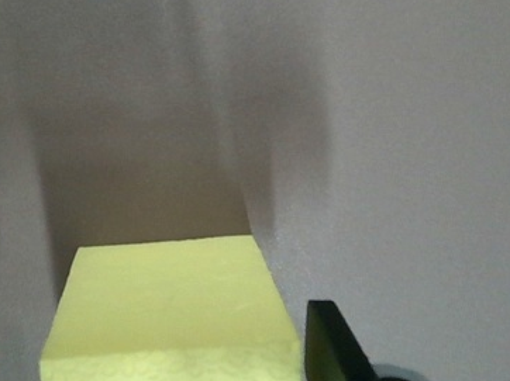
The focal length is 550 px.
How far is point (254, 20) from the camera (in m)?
0.17
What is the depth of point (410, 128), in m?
0.18
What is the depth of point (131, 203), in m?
0.18
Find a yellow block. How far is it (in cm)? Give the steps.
Position in the image: (171, 353)
Edges: (47, 344), (299, 344)
Size in the image = 299 - 47 = 252 px
Physical size: about 5.8 cm
Depth = focal length * physical size / size in the image = 550 * 5.8 / 252 = 12.7 cm
